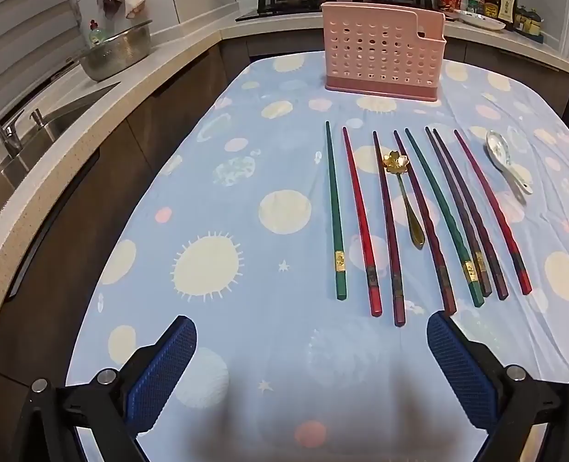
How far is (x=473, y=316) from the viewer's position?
0.560 feet

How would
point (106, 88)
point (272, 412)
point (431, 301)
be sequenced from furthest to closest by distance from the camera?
point (106, 88) > point (431, 301) > point (272, 412)

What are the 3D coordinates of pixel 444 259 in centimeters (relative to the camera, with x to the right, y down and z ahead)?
(13.0, 2.4, 20.4)

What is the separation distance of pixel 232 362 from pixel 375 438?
0.359 ft

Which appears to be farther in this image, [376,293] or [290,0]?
[290,0]

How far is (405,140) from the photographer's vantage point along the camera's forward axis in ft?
1.010

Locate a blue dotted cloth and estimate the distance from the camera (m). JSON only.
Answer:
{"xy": [226, 255], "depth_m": 0.239}

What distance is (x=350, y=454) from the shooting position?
0.429 ft

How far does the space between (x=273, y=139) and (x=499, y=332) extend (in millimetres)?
313

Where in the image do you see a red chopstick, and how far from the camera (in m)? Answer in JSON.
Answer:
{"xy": [502, 223], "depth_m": 0.212}

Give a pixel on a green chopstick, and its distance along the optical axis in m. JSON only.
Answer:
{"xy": [336, 214], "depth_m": 0.247}

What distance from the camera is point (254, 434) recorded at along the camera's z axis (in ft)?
0.485

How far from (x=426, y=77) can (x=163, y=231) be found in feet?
1.358

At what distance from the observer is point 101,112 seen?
40.2cm

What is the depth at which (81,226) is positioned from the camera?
1.294ft

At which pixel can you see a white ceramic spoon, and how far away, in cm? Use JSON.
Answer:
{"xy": [504, 159], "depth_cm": 26.5}

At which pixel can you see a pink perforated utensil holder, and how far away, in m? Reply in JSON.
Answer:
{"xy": [382, 54], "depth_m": 0.335}

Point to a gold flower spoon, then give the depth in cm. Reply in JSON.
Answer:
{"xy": [405, 196], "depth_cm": 25.3}

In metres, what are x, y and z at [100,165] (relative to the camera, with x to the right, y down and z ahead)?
(-0.335, -0.117, 0.422)

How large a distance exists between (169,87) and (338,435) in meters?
0.720

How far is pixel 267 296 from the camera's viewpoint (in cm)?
21.1

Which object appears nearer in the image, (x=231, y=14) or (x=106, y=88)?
(x=106, y=88)

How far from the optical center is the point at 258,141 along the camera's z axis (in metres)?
0.339
